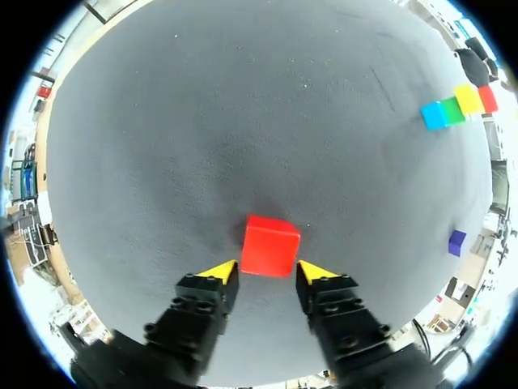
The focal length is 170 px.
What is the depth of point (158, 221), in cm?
11.0
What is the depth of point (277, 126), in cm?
11.1
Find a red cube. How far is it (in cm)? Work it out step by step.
Pixel: (272, 239)
Edge pixels: (243, 243), (296, 252)
Span in the image = √((296 − 243)² + (252 − 243)²) = 54 px
Physical span ≈ 3.0 cm
Depth = focal length × physical span / span in the image = 170 × 3.0 / 54 = 9.4 cm
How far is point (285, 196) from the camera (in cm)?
11.6
